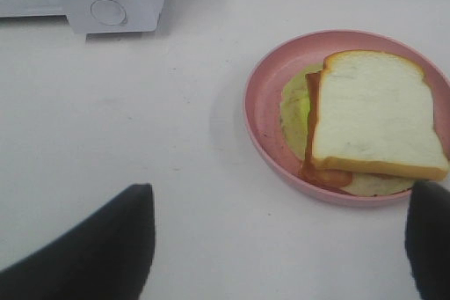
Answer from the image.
the sandwich @ x=373, y=113 left-right relation to gripper: Right
the sandwich @ x=373, y=113 along-axis offset from the jaw tips: 25 centimetres
fingertip distance (the pink plate @ x=264, y=94): 34 centimetres
